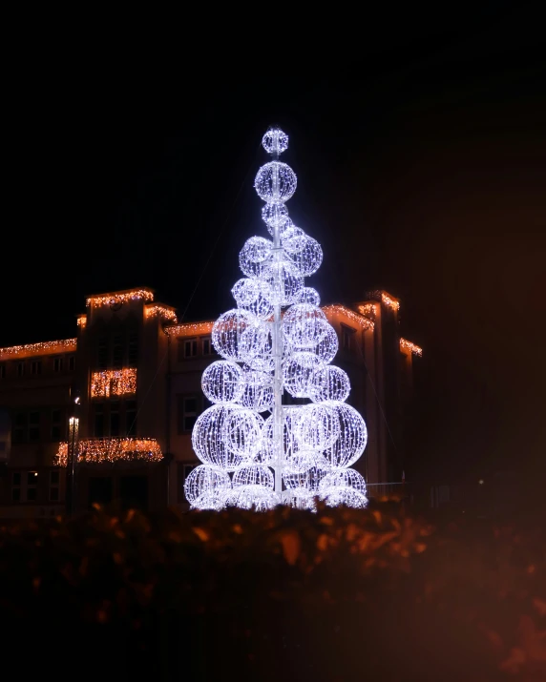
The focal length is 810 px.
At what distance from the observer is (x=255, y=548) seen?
3.75 m

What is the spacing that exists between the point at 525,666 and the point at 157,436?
25.9 m

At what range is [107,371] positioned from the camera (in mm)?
30641

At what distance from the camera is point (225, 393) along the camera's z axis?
56.6 feet

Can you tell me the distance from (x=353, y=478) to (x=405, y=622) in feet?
46.8

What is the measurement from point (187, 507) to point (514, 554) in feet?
78.6

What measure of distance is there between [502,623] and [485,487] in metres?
6.96

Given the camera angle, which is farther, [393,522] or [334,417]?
[334,417]

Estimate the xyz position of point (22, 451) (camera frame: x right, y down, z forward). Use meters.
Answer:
(-10.02, 4.43, 32.56)

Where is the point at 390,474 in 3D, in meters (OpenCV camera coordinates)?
(4.12, 4.68, 28.50)

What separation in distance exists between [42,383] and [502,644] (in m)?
30.9

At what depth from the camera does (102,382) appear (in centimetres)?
3062

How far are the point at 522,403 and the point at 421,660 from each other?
28643 mm

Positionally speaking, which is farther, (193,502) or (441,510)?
(193,502)

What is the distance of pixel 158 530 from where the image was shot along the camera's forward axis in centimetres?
455

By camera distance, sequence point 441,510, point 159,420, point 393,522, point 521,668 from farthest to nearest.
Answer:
1. point 159,420
2. point 441,510
3. point 393,522
4. point 521,668

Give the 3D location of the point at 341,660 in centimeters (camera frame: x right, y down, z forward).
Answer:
(30, 141, 360)

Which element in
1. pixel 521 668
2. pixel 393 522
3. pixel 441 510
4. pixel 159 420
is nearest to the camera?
pixel 521 668

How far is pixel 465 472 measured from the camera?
29.4m

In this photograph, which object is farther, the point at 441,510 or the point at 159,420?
the point at 159,420

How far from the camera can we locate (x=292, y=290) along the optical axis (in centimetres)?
1748

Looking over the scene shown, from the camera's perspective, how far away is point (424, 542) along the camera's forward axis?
13.6 feet

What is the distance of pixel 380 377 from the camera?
2834 centimetres
